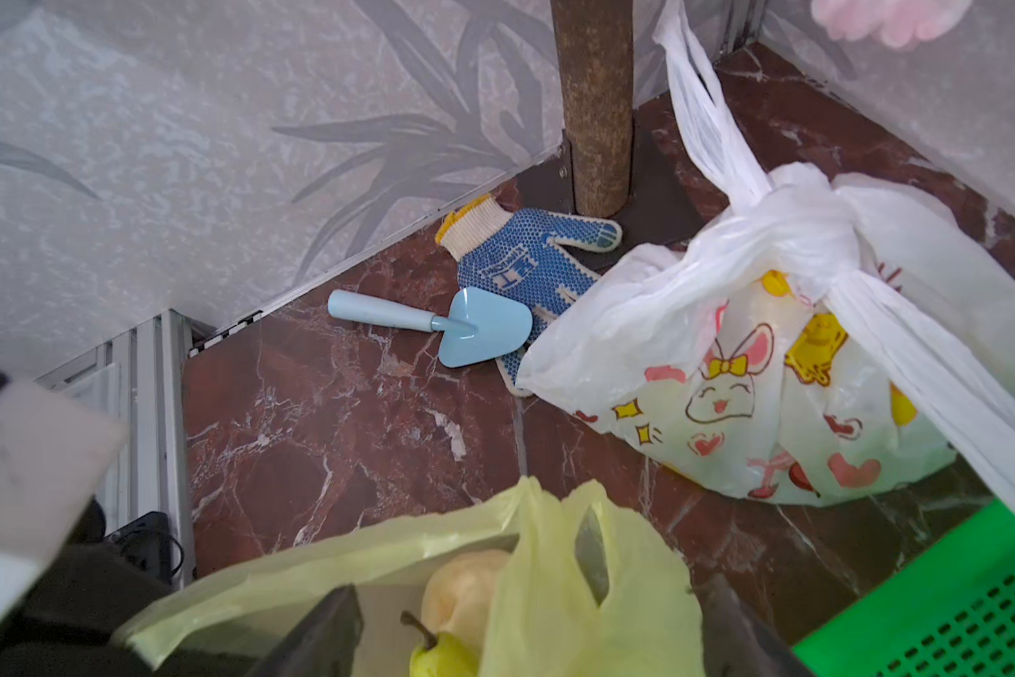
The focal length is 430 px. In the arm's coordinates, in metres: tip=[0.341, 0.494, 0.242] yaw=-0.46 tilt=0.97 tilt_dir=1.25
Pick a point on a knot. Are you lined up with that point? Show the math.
Knot: at (791, 223)
Going straight down, the gripper lands at: (595, 609)
Error right in the picture ≈ 0.106 m
Error up in the picture ≈ 0.140 m
Picture right, in the arm's axes = (cos(yaw), sin(yaw)) = (cos(-0.46), sin(-0.46)) = (0.896, -0.444)
Picture up, in the arm's axes = (-sin(yaw), cos(yaw)) = (0.444, 0.896)
Move = error right × picture right + error up × picture up = 0.106 × (0.896, -0.444) + 0.140 × (0.444, 0.896) = (0.157, 0.078) m
New position = tip + move = (0.341, 0.494) + (0.157, 0.078) = (0.498, 0.572) m
Length of the move = √(0.157² + 0.078²) = 0.175 m
Lined up (within 0.02 m)? 0.175 ≥ 0.02, so no
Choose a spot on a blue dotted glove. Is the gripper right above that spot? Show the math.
Blue dotted glove: at (524, 264)
Going straight down, the gripper lands at: (595, 609)
Error right in the picture ≈ -0.047 m
Error up in the picture ≈ 0.266 m
Picture right, in the arm's axes = (cos(yaw), sin(yaw)) = (cos(-0.46), sin(-0.46)) = (0.896, -0.444)
Picture up, in the arm's axes = (-sin(yaw), cos(yaw)) = (0.444, 0.896)
Move = error right × picture right + error up × picture up = -0.047 × (0.896, -0.444) + 0.266 × (0.444, 0.896) = (0.076, 0.259) m
New position = tip + move = (0.341, 0.494) + (0.076, 0.259) = (0.417, 0.753) m
Length of the move = √(0.076² + 0.259²) = 0.270 m
Lined up (within 0.02 m)? 0.270 ≥ 0.02, so no
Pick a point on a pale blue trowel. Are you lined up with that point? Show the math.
Pale blue trowel: at (458, 325)
Going straight down, the gripper lands at: (595, 609)
Error right in the picture ≈ -0.108 m
Error up in the picture ≈ 0.209 m
Picture right, in the arm's axes = (cos(yaw), sin(yaw)) = (cos(-0.46), sin(-0.46)) = (0.896, -0.444)
Picture up, in the arm's axes = (-sin(yaw), cos(yaw)) = (0.444, 0.896)
Move = error right × picture right + error up × picture up = -0.108 × (0.896, -0.444) + 0.209 × (0.444, 0.896) = (-0.004, 0.235) m
New position = tip + move = (0.341, 0.494) + (-0.004, 0.235) = (0.337, 0.729) m
Length of the move = √((-0.004)² + 0.235²) = 0.235 m
Lined up (within 0.02 m)? 0.235 ≥ 0.02, so no
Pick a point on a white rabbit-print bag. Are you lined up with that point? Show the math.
White rabbit-print bag: at (759, 371)
Going straight down, the gripper lands at: (595, 609)
Error right in the picture ≈ 0.106 m
Error up in the picture ≈ 0.111 m
Picture right, in the arm's axes = (cos(yaw), sin(yaw)) = (cos(-0.46), sin(-0.46)) = (0.896, -0.444)
Picture up, in the arm's axes = (-sin(yaw), cos(yaw)) = (0.444, 0.896)
Move = error right × picture right + error up × picture up = 0.106 × (0.896, -0.444) + 0.111 × (0.444, 0.896) = (0.144, 0.052) m
New position = tip + move = (0.341, 0.494) + (0.144, 0.052) = (0.485, 0.546) m
Length of the move = √(0.144² + 0.052²) = 0.153 m
Lined up (within 0.02 m)? 0.153 ≥ 0.02, so no
